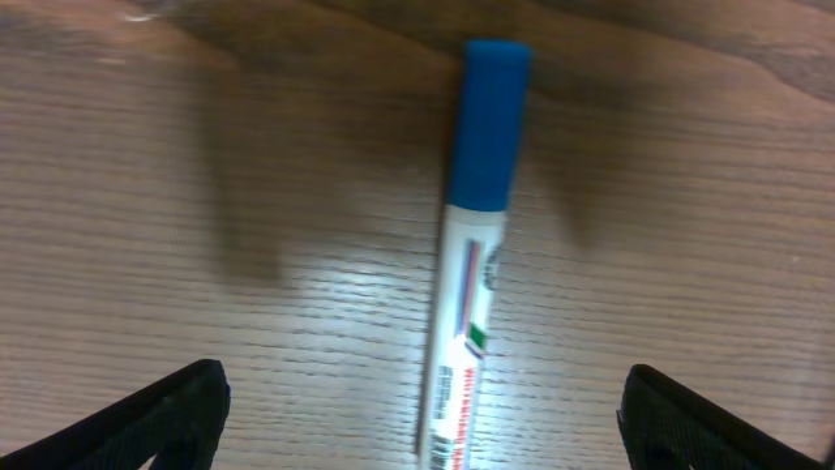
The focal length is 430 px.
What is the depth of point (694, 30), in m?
0.105
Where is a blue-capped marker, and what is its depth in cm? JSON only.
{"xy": [497, 64], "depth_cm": 9.5}
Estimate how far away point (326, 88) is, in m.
0.108
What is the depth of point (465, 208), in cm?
10.3
